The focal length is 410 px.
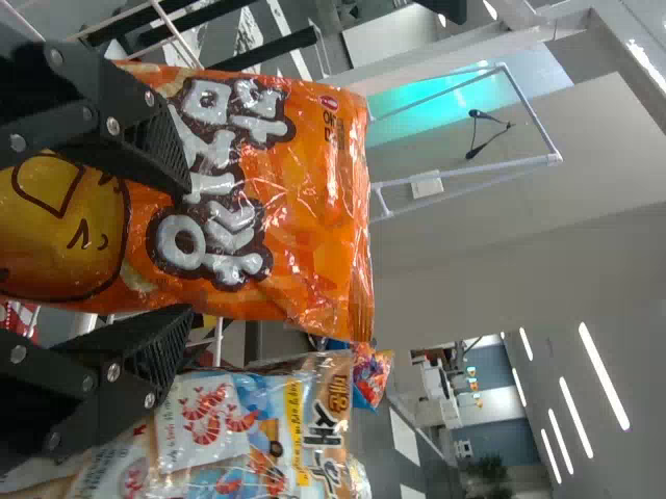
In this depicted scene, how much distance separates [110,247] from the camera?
0.183 m

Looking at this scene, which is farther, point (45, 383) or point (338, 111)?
point (338, 111)

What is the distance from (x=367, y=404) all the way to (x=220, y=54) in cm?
263.8

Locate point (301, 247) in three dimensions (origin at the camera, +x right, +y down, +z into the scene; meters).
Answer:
(-0.018, 0.000, 0.202)

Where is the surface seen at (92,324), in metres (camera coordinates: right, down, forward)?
(-0.153, 0.049, 0.254)

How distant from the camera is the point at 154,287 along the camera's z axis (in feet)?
0.613

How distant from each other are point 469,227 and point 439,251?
0.447 feet

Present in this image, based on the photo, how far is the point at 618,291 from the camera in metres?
1.631

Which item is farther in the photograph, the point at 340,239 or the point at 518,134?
the point at 518,134

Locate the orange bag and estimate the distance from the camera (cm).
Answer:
[302,208], 21.0 cm

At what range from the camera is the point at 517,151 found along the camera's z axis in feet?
4.946

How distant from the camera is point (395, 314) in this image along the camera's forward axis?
169.9 cm

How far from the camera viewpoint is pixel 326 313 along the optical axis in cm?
19.8

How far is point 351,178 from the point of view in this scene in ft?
0.772

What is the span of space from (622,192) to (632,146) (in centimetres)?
19.5

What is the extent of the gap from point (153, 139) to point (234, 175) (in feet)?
0.193

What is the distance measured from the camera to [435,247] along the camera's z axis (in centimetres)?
146.6

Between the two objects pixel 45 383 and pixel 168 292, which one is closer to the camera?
pixel 45 383
